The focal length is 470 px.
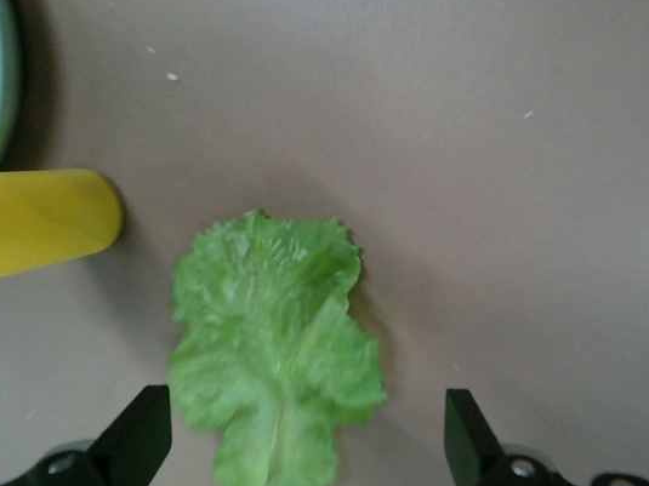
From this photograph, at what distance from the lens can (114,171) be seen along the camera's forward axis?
0.836ft

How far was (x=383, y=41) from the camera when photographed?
0.649ft

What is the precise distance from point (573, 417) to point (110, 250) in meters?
0.247

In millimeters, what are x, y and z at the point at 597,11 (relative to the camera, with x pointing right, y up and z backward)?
(104, 88, -170)

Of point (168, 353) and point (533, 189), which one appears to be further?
point (168, 353)

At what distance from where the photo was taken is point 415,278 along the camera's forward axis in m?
0.213

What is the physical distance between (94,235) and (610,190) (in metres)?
0.239

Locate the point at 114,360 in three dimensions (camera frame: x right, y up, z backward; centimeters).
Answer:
(-12.3, -6.9, -28.1)

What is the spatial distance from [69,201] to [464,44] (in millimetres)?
190

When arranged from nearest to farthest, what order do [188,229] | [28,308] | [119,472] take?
[119,472] → [188,229] → [28,308]

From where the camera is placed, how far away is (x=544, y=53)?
0.179 meters

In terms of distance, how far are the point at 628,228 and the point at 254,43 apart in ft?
0.593

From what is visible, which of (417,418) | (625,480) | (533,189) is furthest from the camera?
(417,418)

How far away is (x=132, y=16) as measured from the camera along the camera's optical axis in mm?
235

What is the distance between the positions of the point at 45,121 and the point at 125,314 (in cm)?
11.7

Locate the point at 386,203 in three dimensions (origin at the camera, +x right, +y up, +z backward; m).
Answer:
(0.028, 0.018, -0.210)

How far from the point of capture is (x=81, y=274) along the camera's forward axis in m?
0.277

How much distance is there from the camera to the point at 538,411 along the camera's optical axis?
206 millimetres

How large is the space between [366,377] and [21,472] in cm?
26.9

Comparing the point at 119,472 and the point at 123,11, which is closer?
the point at 119,472

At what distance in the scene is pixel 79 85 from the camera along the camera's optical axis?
25.2 cm

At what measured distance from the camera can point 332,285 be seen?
8.49 inches

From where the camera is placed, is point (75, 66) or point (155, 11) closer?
point (155, 11)
